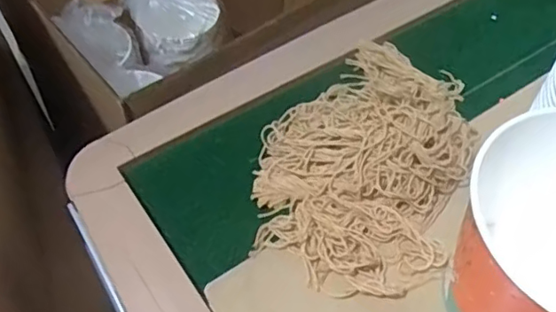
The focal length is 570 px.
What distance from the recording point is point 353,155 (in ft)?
1.58

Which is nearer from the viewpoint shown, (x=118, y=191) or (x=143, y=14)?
(x=118, y=191)

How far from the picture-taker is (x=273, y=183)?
0.50 meters

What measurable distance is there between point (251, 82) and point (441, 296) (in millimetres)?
275

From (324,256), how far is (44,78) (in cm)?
83.9

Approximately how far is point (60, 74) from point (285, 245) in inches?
31.78

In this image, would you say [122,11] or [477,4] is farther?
[122,11]

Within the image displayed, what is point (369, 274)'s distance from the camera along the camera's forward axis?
0.45 metres

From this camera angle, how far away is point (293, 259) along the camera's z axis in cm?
46.0

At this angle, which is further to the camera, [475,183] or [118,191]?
[118,191]

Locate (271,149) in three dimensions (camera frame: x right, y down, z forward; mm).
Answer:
(-6, -6, 513)

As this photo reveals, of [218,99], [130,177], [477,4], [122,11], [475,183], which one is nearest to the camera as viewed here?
[475,183]

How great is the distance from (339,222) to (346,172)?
1.68 inches

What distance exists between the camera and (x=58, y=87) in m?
1.13

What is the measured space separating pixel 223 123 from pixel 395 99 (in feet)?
0.54

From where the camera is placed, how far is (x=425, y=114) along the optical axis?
19.98 inches

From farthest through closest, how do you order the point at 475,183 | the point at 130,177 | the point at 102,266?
the point at 130,177, the point at 102,266, the point at 475,183

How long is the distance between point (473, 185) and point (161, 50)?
0.81 metres

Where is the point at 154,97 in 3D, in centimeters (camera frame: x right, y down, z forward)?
(-14.7, -7.0, 68.5)

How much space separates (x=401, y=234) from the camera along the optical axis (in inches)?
18.53

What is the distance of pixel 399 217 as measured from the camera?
1.561 ft

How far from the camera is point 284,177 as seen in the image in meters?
0.50

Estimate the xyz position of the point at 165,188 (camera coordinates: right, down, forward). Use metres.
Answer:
(-0.099, 0.028, 0.505)
